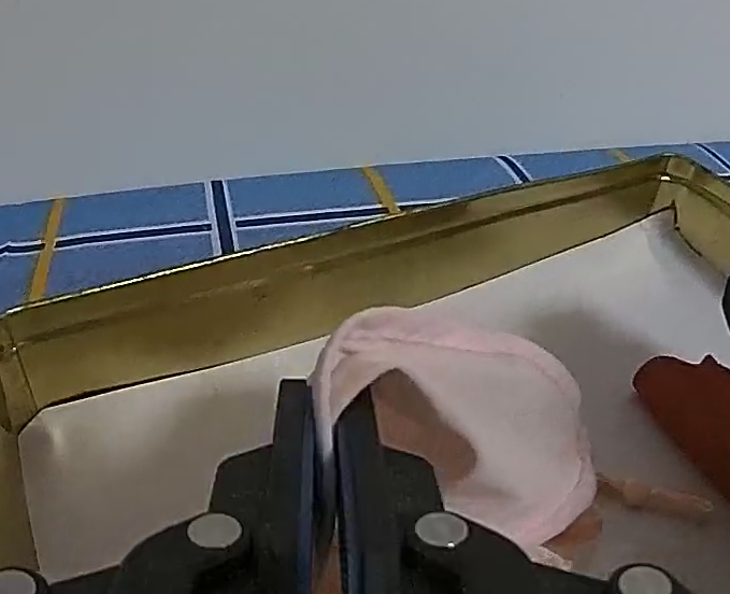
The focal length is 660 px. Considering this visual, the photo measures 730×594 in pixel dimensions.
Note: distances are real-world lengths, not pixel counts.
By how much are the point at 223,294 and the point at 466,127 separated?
0.660 ft

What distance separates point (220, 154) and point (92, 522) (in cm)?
20.5

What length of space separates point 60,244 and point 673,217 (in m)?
0.275

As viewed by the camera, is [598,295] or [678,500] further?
[598,295]

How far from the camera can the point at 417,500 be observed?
3.60 inches

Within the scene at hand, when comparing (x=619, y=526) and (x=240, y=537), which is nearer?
(x=240, y=537)

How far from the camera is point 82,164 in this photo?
305mm

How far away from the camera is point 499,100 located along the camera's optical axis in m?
0.349

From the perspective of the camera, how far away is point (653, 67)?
363 millimetres

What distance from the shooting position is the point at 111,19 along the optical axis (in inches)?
10.35

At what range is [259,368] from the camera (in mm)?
217

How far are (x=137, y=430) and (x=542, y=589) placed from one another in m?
0.151

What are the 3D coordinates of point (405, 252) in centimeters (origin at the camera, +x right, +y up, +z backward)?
(1.4, 1.5, -23.2)

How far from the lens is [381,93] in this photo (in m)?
0.326

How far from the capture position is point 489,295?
24.8cm

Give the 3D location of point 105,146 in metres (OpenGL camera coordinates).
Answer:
(-0.126, 0.071, -0.303)

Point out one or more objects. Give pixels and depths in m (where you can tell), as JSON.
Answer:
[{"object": "pink cloth pouch", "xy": [481, 446]}, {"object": "gold tin box", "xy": [266, 290], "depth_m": 0.212}]

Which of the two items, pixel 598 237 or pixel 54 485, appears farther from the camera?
pixel 598 237
